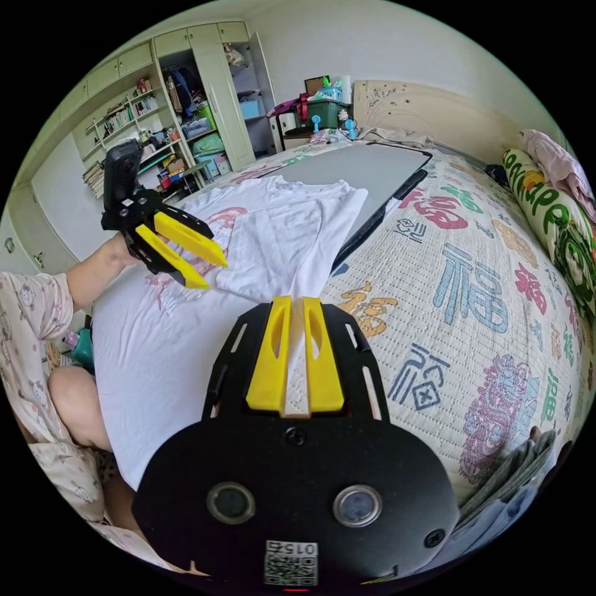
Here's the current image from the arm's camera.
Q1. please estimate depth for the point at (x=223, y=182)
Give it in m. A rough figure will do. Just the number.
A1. 0.98

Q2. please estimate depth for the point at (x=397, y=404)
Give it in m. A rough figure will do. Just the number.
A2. 0.20

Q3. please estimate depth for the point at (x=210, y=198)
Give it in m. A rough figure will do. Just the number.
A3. 0.75

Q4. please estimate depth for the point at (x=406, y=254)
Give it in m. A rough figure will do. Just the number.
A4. 0.33

